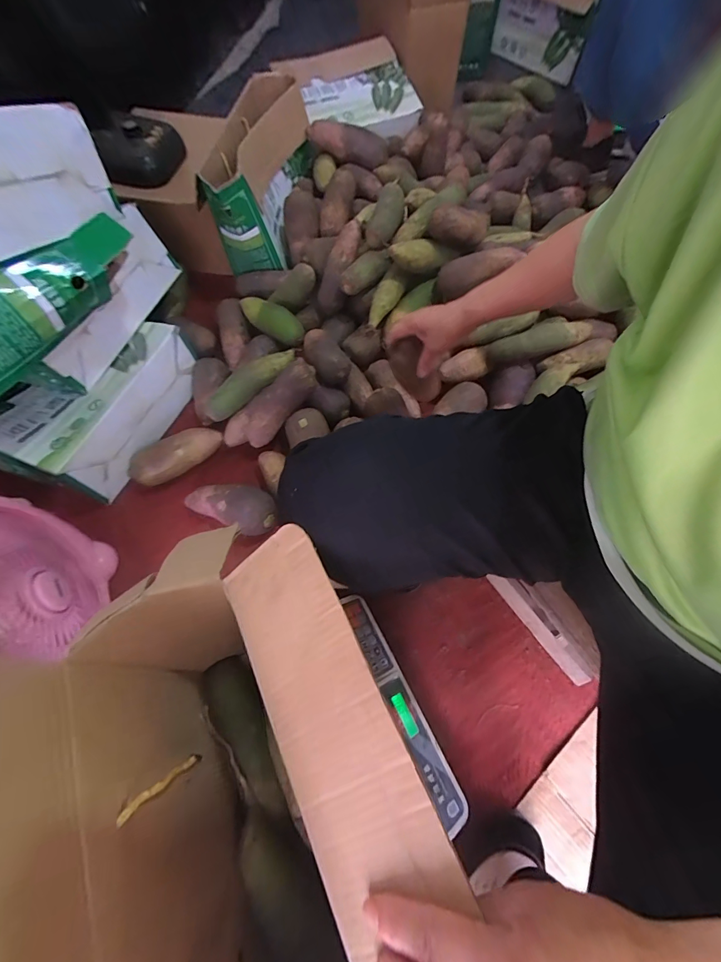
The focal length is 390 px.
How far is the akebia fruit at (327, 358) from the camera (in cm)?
75.9
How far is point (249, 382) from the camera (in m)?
0.73
